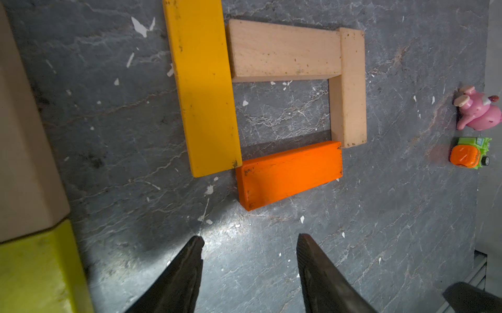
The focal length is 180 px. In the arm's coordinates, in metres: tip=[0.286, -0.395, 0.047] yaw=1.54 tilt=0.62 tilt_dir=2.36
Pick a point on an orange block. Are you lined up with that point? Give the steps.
Orange block: pixel (289, 175)
Going straight down, the gripper lands at: (231, 225)
Offset right in the picture: about 0.037 m
Offset up in the picture: about 0.033 m
Picture right, in the arm's axes = (cos(yaw), sin(yaw)) = (cos(1.54), sin(1.54)) = (0.031, 1.000)
Picture up, in the arm's axes = (-sin(yaw), cos(yaw)) = (-1.000, 0.031)
Move = offset right * picture right + offset up * picture up = 0.037 * (0.031, 1.000) + 0.033 * (-1.000, 0.031) = (-0.032, 0.038) m
Target = tip + move = (0.286, -0.395) + (-0.032, 0.038) = (0.254, -0.357) m
Distance to move = sqrt((-0.032)^2 + 0.038^2) = 0.050 m
Lined up (within 0.02 m)? 0.050 >= 0.02, so no
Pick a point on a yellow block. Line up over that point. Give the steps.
Yellow block: pixel (202, 89)
Going straight down, the gripper lands at: (231, 225)
Offset right in the picture: about -0.022 m
Offset up in the picture: about 0.080 m
Picture right, in the arm's axes = (cos(yaw), sin(yaw)) = (cos(1.54), sin(1.54)) = (0.031, 1.000)
Picture up, in the arm's axes = (-sin(yaw), cos(yaw)) = (-1.000, 0.031)
Move = offset right * picture right + offset up * picture up = -0.022 * (0.031, 1.000) + 0.080 * (-1.000, 0.031) = (-0.081, -0.020) m
Target = tip + move = (0.286, -0.395) + (-0.081, -0.020) = (0.205, -0.415) m
Distance to move = sqrt((-0.081)^2 + (-0.020)^2) = 0.083 m
Lined up before moving (within 0.02 m)? 0.083 >= 0.02, so no
